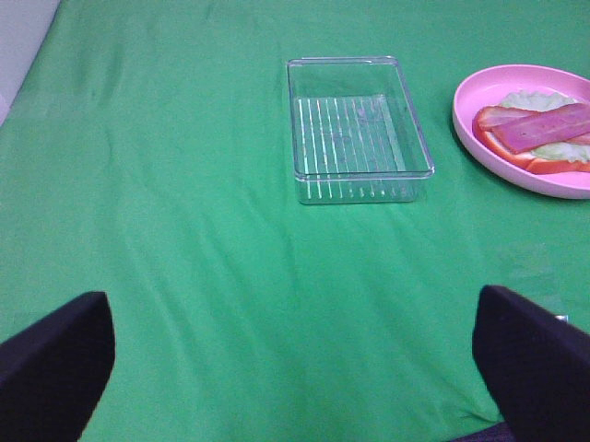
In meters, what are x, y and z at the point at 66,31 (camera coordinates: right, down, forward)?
(-0.322, -0.241, 0.653)

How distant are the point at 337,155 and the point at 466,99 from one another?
0.176 m

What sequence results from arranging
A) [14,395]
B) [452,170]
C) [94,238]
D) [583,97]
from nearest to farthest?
[14,395], [94,238], [452,170], [583,97]

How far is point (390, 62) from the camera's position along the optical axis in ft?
1.777

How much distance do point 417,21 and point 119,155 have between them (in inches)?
18.94

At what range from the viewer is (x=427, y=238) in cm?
43.9

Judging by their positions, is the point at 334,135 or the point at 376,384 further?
the point at 334,135

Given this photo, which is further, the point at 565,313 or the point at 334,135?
the point at 334,135

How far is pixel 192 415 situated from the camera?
333 millimetres

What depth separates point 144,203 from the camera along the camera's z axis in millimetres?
457

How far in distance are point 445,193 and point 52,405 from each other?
0.439m

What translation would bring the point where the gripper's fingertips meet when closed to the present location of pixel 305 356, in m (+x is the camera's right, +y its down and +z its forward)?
(0.010, 0.092, 0.242)

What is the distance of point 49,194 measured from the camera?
460 millimetres

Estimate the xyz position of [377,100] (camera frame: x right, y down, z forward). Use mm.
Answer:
(105, -126, 571)

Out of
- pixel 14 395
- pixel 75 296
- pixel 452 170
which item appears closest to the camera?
pixel 14 395

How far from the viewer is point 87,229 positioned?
0.435 metres

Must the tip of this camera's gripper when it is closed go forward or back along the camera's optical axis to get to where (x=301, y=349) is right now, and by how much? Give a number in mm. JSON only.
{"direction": "forward", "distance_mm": 245}

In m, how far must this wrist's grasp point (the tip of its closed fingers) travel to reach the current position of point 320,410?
0.250

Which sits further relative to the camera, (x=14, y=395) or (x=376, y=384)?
(x=376, y=384)

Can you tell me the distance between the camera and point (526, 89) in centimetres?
57.0

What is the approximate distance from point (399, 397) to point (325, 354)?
0.206 feet

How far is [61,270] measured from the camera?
0.406m

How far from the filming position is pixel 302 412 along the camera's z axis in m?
0.337

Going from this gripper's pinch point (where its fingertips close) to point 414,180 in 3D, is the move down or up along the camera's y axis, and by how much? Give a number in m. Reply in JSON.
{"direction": "up", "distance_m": 0.051}

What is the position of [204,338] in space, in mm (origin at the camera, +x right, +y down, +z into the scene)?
(-72, 112, 370)

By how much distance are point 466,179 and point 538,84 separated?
0.625ft

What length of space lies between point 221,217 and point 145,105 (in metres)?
0.201
